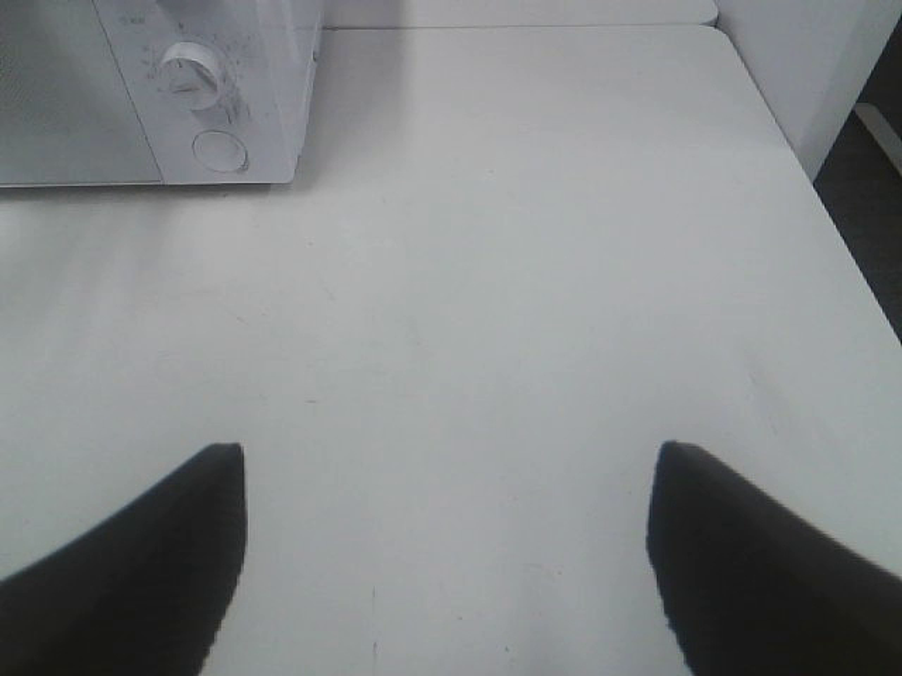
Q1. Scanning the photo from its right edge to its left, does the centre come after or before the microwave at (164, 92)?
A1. Before

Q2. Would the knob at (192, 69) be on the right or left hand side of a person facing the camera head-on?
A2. Right

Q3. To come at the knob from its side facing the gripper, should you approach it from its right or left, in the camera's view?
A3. Right

